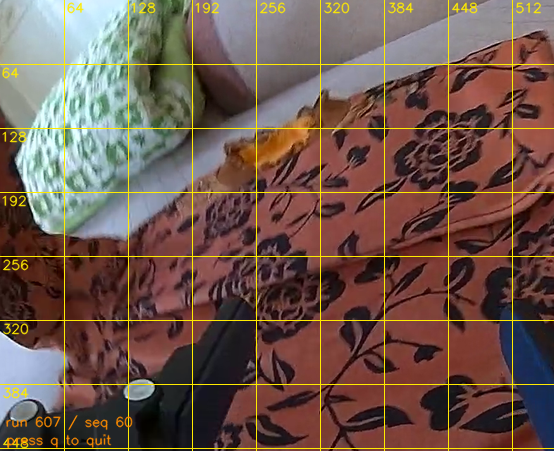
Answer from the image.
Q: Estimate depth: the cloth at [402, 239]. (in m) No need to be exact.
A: About 0.25 m.
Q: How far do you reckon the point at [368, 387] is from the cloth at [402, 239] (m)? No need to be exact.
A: Around 0.09 m, point to point.
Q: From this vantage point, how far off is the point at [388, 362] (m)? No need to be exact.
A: It's roughly 0.21 m from the lens.
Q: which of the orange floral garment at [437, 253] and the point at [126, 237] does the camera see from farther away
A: The point at [126, 237] is the farther one.
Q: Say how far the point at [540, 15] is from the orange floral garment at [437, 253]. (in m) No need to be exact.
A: It's about 0.31 m.
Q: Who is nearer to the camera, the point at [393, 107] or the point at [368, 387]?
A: The point at [368, 387] is closer.
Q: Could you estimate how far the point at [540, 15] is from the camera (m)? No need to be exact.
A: Roughly 0.35 m from the viewpoint.
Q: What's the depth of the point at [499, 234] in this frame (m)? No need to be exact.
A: Somewhere near 0.21 m.
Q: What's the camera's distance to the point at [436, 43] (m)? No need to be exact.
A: About 0.44 m.
